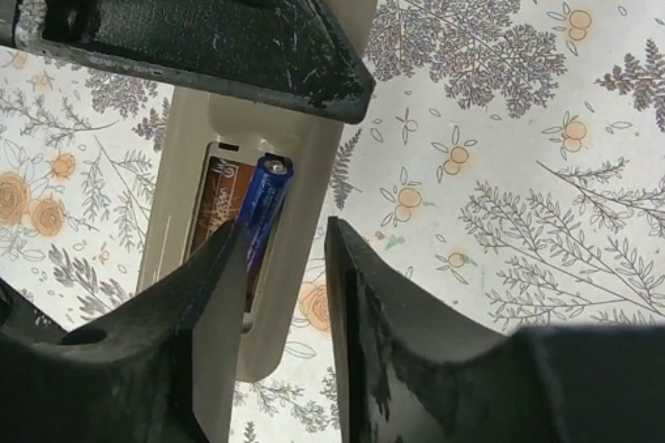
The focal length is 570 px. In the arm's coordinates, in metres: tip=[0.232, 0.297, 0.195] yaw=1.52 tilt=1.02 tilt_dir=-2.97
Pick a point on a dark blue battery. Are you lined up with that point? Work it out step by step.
Dark blue battery: at (264, 200)
Spot straight below the gripper: (299, 231)
Error right in the image ≈ -0.007 m
Error up in the image ≈ 0.009 m
Image right, in the arm's axes = (cos(yaw), sin(yaw)) = (cos(1.52), sin(1.52)) = (0.051, 0.999)
Image up, in the arm's axes = (-sin(yaw), cos(yaw)) = (-0.999, 0.051)
Move = error right · image right + error up · image up = -0.007 · (0.051, 0.999) + 0.009 · (-0.999, 0.051) = (-0.009, -0.007) m
Target = tip + move = (0.232, 0.297) + (-0.009, -0.007) = (0.223, 0.290) m
Distance to move = √((-0.009)² + (-0.007)²) = 0.011 m
Lined up (within 0.02 m)? 0.011 < 0.02, so yes
